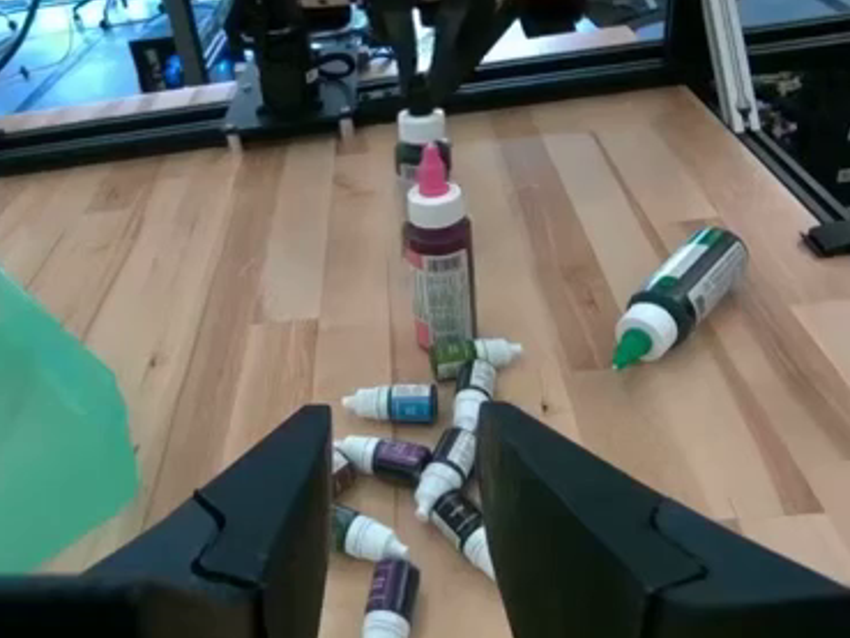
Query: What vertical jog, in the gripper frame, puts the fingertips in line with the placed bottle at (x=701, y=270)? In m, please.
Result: Down 0.06m.
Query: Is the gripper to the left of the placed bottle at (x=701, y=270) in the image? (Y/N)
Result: Y
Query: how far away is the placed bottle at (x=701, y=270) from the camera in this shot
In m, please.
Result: Around 0.39m.
